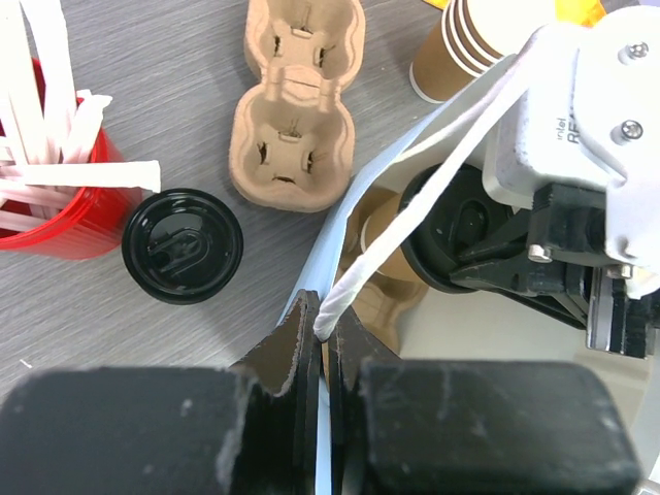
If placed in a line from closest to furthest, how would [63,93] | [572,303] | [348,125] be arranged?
1. [572,303]
2. [63,93]
3. [348,125]

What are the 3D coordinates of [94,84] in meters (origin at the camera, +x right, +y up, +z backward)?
(-0.214, 0.150, -0.362)

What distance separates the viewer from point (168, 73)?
1.249 feet

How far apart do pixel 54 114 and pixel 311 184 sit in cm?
20.9

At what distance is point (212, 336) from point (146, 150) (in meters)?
0.18

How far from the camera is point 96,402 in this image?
0.03 metres

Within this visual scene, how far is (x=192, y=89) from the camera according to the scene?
0.39m

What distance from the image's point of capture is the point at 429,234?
0.833ft

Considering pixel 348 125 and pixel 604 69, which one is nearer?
pixel 604 69

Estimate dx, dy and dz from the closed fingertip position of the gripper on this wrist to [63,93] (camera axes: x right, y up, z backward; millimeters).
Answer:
(-139, 101, -64)

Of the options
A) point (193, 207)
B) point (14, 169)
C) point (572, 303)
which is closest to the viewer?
point (572, 303)

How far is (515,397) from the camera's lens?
33mm

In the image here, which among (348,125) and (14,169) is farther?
(348,125)

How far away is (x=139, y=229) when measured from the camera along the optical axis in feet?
1.00

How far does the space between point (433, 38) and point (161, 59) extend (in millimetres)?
260

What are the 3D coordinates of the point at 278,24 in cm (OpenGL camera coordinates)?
(-5.0, 21.8, -38.8)

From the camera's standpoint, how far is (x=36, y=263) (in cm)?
33.9

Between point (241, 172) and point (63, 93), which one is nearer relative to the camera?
point (63, 93)

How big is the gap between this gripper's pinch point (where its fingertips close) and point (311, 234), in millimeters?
263

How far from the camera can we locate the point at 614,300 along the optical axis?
129 mm

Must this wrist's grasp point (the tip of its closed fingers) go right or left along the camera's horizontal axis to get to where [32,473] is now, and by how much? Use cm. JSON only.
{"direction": "left", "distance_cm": 1.8}

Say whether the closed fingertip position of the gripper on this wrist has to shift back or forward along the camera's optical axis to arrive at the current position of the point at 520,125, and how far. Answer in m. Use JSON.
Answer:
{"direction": "back", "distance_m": 0.050}

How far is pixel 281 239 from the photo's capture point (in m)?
0.40

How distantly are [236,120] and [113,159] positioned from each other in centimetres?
10.4

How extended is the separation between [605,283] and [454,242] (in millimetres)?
129

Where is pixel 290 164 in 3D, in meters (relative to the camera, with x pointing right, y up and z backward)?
(-0.039, 0.081, -0.385)

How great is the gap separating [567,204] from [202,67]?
0.39 metres
